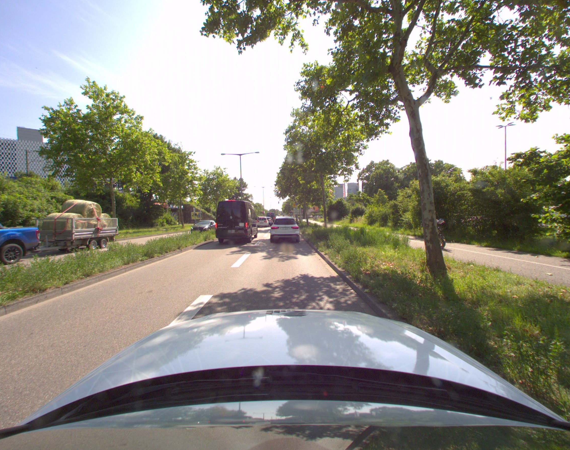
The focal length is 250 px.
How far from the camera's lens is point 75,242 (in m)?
12.5

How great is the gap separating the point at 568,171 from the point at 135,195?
5182 cm

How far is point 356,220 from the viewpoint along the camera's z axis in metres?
37.3

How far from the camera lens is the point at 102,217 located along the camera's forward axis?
14.0m

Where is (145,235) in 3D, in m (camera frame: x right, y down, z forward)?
(-12.85, 0.98, 22.39)

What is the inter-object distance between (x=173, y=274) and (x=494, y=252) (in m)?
11.6

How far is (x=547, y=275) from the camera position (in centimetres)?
597

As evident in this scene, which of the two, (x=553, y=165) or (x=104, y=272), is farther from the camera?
(x=553, y=165)

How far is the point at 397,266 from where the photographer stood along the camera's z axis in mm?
6258

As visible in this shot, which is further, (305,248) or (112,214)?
(112,214)

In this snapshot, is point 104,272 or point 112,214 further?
point 112,214

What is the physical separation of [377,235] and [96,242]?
48.6 feet

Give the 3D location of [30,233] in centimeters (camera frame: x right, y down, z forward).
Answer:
(-1019, 34, 970)

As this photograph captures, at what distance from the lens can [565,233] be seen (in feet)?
28.1

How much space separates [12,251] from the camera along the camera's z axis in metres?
9.10

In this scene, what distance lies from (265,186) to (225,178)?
21157mm

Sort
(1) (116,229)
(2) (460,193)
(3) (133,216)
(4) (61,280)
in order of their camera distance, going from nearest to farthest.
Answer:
(4) (61,280)
(2) (460,193)
(1) (116,229)
(3) (133,216)

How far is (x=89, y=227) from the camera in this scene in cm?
1305

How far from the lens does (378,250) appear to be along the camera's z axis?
10.1 m

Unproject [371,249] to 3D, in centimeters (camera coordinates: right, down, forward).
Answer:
(342, 94, 983)

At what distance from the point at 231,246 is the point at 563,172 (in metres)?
14.3

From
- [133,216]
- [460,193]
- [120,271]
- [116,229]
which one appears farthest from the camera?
[133,216]

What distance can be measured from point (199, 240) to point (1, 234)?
7595 millimetres
